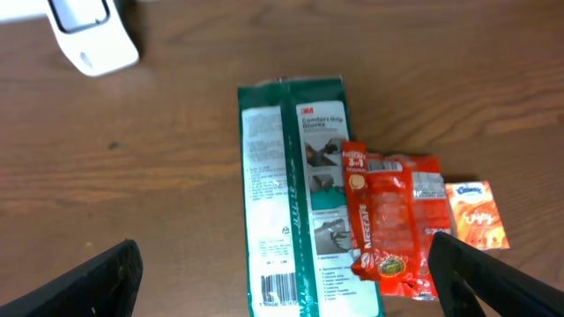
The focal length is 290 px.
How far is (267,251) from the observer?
0.998 ft

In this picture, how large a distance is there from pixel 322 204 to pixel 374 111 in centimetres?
16.6

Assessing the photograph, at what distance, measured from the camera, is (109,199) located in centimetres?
36.8

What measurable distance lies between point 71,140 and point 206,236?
24.4cm

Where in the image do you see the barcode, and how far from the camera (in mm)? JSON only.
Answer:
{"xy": [277, 288], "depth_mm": 295}

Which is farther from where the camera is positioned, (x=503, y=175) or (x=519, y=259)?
(x=503, y=175)

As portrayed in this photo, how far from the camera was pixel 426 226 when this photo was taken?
306 mm

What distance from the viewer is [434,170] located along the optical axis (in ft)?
1.092

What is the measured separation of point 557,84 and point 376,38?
0.848 feet

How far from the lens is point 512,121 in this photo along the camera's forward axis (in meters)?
0.383

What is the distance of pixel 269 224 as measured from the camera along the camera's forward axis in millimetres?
312

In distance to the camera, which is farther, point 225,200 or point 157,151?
point 157,151

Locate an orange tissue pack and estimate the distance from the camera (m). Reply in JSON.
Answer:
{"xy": [476, 214], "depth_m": 0.311}

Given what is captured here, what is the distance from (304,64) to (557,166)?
356mm

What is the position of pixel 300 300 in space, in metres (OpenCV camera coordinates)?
(0.022, 0.146, 0.289)

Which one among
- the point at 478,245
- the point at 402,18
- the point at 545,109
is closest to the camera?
the point at 478,245

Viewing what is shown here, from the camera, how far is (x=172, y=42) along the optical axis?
45.5cm

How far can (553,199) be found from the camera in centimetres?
34.4

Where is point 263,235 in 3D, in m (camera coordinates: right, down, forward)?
(-0.017, 0.085, 0.310)

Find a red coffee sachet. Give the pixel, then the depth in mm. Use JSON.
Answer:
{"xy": [389, 219], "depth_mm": 309}
